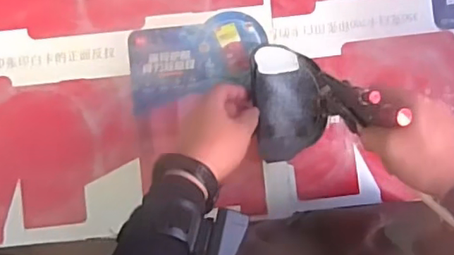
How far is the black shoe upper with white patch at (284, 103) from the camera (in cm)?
69.7
